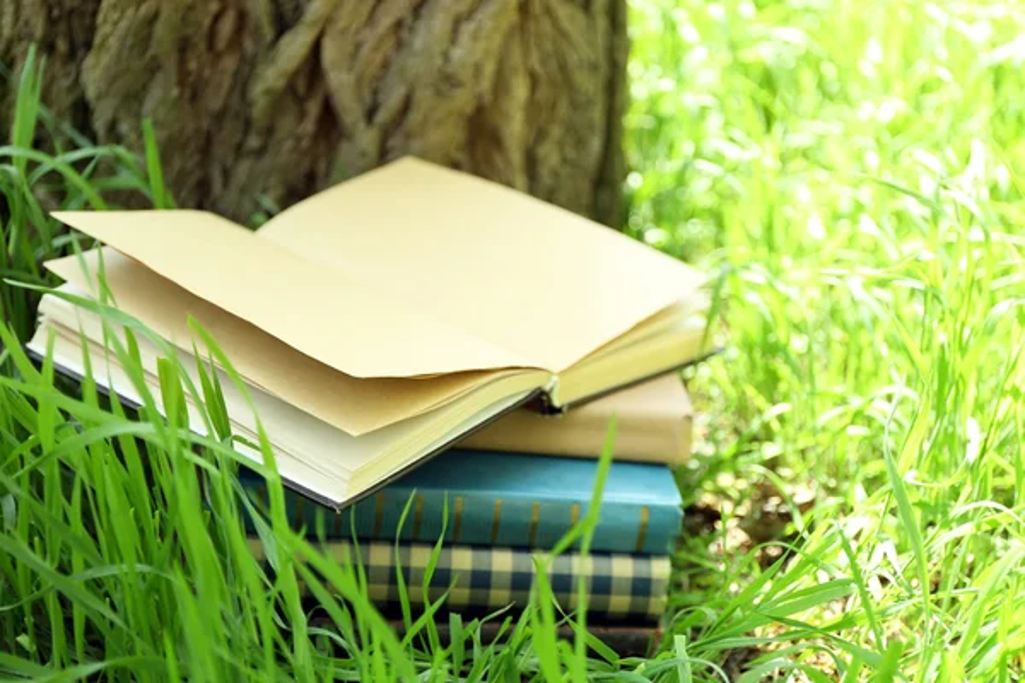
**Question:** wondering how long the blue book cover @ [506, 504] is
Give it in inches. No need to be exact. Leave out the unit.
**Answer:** 8

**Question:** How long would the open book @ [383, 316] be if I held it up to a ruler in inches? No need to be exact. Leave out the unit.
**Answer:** 12

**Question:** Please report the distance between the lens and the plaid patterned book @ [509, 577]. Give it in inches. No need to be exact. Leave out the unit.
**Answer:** 36

